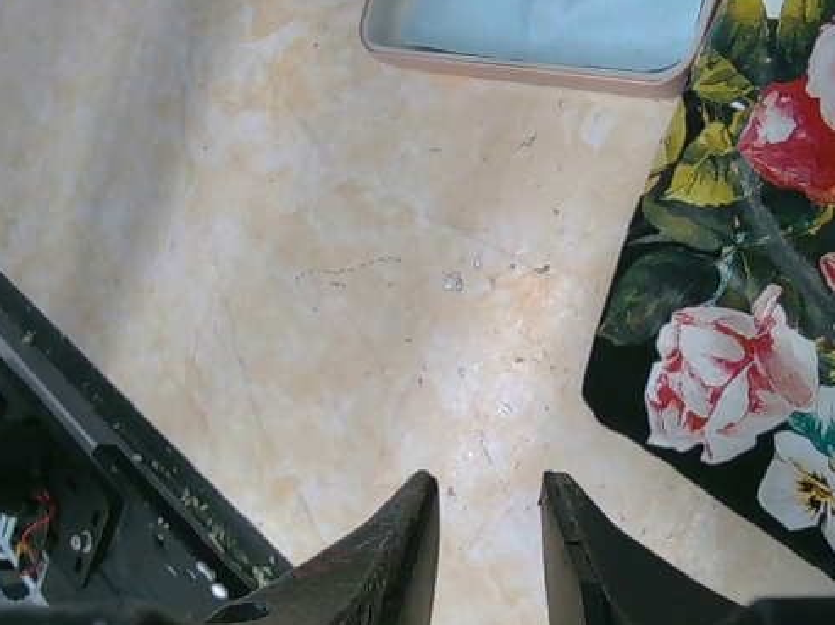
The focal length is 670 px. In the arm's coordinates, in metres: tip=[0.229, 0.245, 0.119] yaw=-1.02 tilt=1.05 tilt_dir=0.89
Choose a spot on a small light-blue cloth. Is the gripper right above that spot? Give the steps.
Small light-blue cloth: pixel (598, 24)
Where the gripper would land: (645, 471)
Offset right in the picture ≈ -0.012 m
Offset up in the picture ≈ 0.169 m
Picture right, in the arm's axes = (cos(yaw), sin(yaw)) = (cos(-1.02), sin(-1.02)) = (0.523, -0.852)
Picture up, in the arm's axes = (-sin(yaw), cos(yaw)) = (0.852, 0.523)
Move = offset right · picture right + offset up · picture up = -0.012 · (0.523, -0.852) + 0.169 · (0.852, 0.523) = (0.138, 0.099) m
New position = tip + move = (0.229, 0.245) + (0.138, 0.099) = (0.367, 0.344) m
Distance to move = √(0.138² + 0.099²) = 0.170 m
Lined up (within 0.02 m)? 0.170 ≥ 0.02, so no
